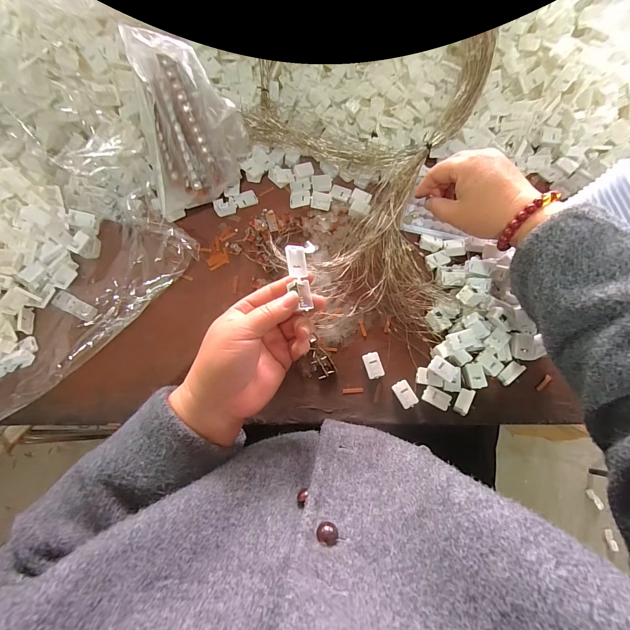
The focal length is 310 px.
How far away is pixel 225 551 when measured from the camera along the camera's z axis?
0.639 ft

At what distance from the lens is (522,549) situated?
151 mm

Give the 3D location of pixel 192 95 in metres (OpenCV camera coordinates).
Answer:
(-0.127, -0.228, 0.320)

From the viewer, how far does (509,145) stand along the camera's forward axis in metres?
0.432

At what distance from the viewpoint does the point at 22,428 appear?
1.975 ft

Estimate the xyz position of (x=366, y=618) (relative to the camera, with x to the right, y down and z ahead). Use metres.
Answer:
(0.026, 0.151, 0.153)

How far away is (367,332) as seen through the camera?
357mm

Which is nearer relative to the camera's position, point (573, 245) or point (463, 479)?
point (463, 479)

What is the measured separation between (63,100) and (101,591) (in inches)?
20.53

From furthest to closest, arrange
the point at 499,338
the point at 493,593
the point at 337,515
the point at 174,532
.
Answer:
the point at 499,338
the point at 337,515
the point at 174,532
the point at 493,593

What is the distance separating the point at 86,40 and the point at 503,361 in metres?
0.637

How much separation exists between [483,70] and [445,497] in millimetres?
457

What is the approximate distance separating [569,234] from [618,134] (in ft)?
1.016

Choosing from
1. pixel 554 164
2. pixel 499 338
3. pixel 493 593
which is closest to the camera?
pixel 493 593

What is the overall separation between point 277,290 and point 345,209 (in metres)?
0.193

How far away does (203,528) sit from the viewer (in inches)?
7.82

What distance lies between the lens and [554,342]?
24.9 cm

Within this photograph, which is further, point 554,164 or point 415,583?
point 554,164

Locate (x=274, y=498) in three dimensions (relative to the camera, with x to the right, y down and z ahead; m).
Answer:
(-0.031, 0.141, 0.235)

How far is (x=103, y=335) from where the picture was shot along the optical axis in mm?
339

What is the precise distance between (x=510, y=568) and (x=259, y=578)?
0.136 meters

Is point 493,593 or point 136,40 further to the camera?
point 136,40

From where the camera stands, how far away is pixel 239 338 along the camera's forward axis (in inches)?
9.04
